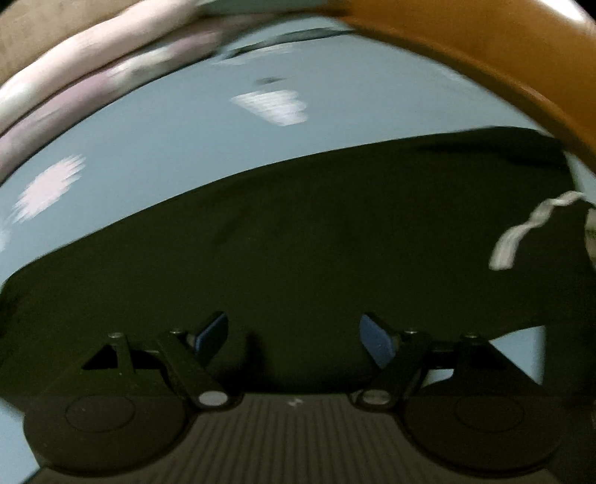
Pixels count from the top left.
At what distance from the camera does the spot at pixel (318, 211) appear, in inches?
I'd say 9.9 in.
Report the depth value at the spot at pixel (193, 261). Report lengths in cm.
22.2 cm, roughly.
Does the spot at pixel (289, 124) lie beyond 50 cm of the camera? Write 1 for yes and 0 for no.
0
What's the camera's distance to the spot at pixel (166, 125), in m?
I'd say 0.352 m.
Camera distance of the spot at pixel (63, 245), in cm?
Approximately 23.0 cm.
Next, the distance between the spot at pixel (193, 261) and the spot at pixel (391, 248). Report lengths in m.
Just about 0.169 m.
